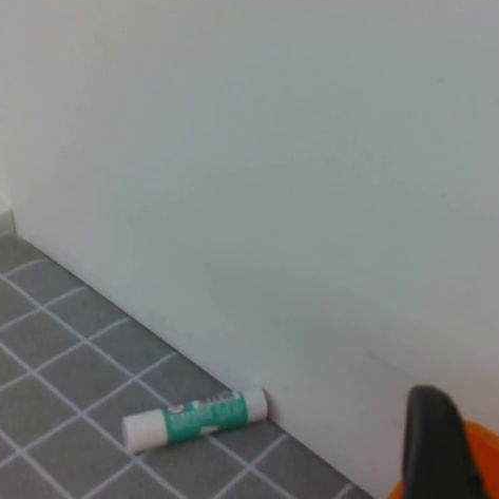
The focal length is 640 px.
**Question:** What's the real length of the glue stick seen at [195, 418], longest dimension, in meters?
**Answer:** It measures roughly 0.082 m.

